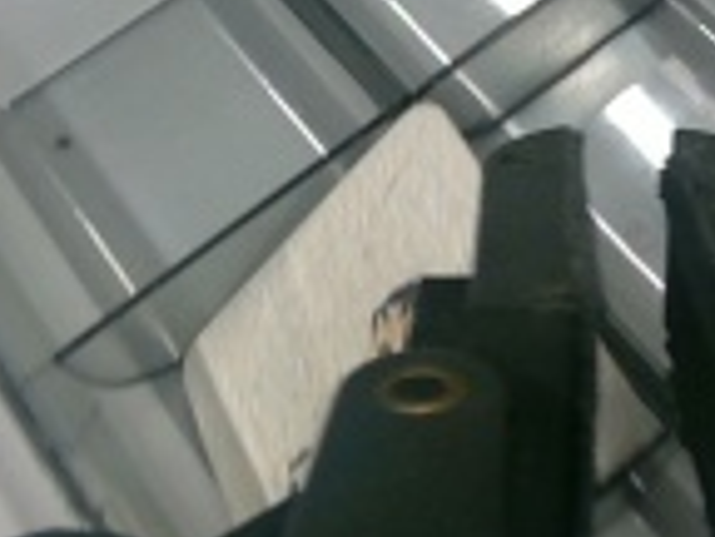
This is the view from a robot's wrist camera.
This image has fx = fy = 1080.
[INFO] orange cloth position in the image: No orange cloth in view.
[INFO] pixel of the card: (335, 290)
